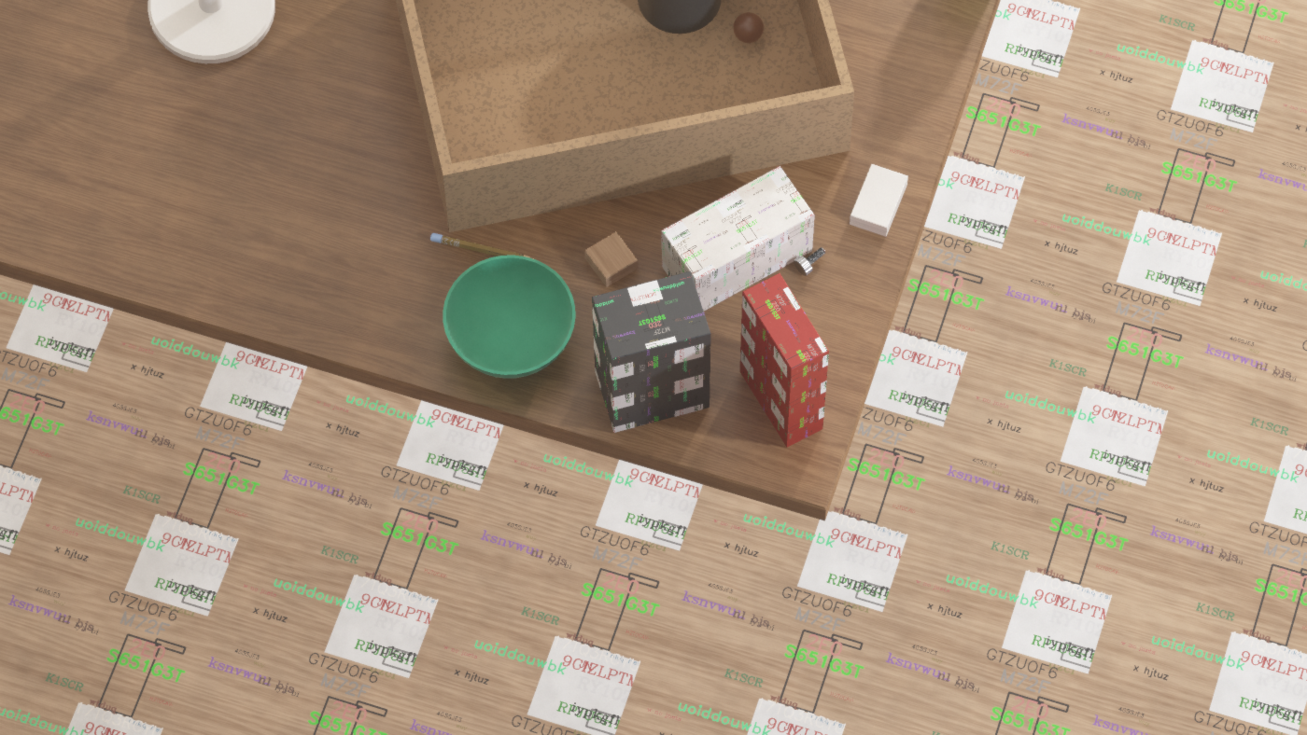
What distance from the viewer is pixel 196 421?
4917 millimetres

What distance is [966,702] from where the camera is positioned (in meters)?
4.766

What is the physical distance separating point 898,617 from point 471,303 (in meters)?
0.946

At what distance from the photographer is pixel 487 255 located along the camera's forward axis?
161.24 inches

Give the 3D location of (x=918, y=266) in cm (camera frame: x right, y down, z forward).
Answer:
(31.2, -12.0, 499.7)

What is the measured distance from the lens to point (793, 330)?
3865mm

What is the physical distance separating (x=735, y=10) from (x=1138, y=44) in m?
1.047

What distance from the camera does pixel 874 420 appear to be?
4914mm

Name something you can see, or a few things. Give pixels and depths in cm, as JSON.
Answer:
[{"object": "bolt", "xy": [807, 262], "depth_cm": 407.0}, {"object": "pencil", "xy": [472, 245], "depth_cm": 409.1}]

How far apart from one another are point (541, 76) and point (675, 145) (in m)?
0.196

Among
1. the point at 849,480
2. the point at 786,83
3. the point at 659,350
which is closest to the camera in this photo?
the point at 659,350

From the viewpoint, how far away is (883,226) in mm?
4084

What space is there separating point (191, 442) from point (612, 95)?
0.959 metres

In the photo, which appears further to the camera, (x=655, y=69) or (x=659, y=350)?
(x=655, y=69)

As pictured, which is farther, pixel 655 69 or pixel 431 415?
pixel 431 415

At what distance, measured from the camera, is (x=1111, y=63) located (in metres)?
5.110

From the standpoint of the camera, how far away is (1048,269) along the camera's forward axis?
4995 millimetres

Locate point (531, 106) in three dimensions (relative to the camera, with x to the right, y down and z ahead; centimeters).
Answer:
(-12.0, -25.6, 416.0)
